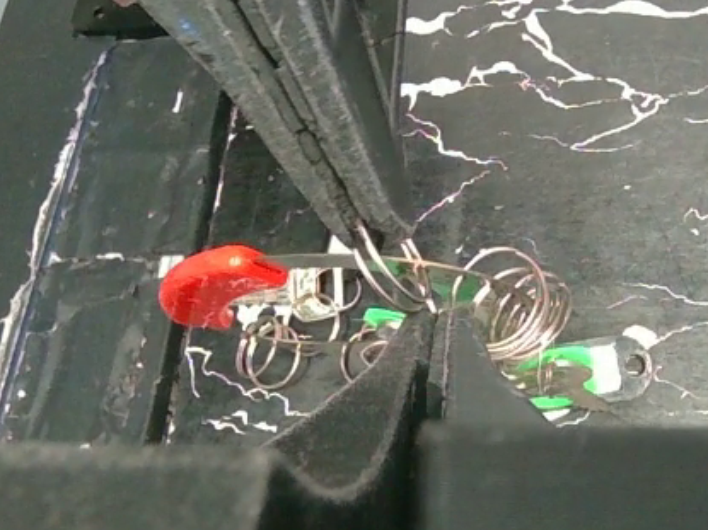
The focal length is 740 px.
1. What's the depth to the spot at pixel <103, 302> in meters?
0.312
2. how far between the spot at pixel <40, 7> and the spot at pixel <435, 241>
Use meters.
0.243
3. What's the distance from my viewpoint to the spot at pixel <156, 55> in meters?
0.354
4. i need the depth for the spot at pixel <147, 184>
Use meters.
0.327
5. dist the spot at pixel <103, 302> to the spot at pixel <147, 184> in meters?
0.052
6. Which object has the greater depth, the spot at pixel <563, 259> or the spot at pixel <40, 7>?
spot at pixel <40, 7>
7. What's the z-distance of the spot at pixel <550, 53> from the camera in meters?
0.289
